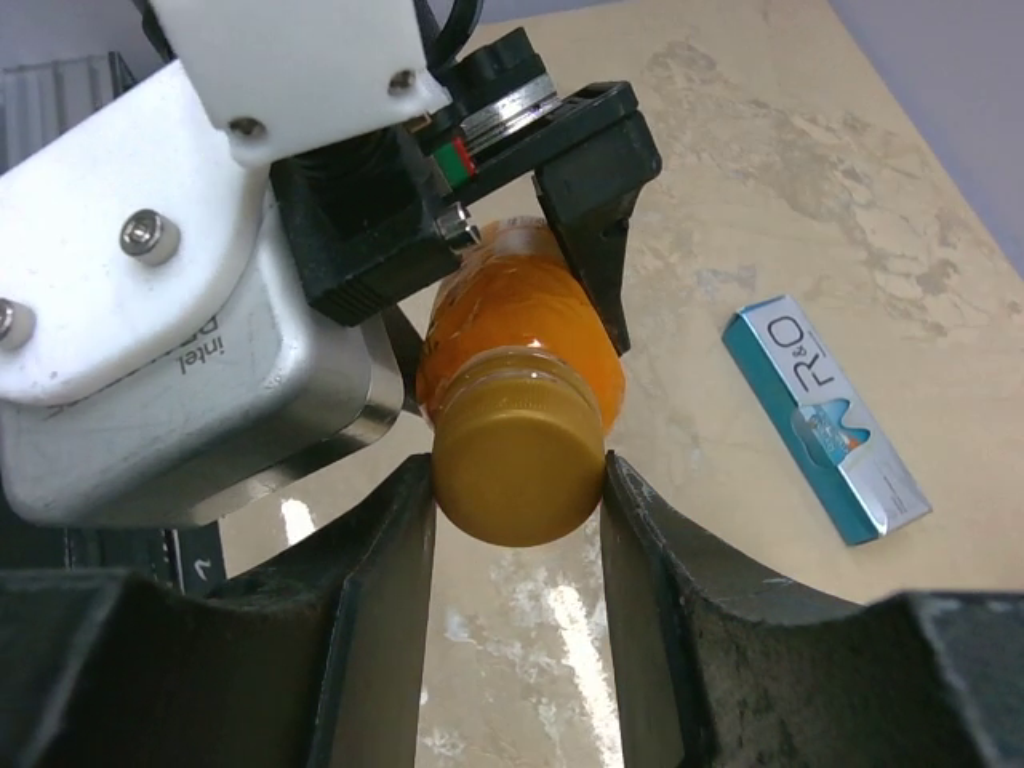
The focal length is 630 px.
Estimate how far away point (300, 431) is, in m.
0.070
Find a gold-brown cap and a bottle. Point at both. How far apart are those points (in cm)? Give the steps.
Gold-brown cap: at (520, 439), depth ~ 13.3 cm
Bottle: at (520, 383), depth ~ 13.9 cm
Difference in the image plane ~ 1.2 cm
Depth difference = 13.9 - 13.3 = 0.6 cm
Straight-line distance = sqrt(difference in the image plane**2 + depth difference**2) = sqrt(1.2**2 + 0.6**2) = 1.3 cm
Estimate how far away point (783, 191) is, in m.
0.577
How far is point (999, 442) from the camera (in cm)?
49.5
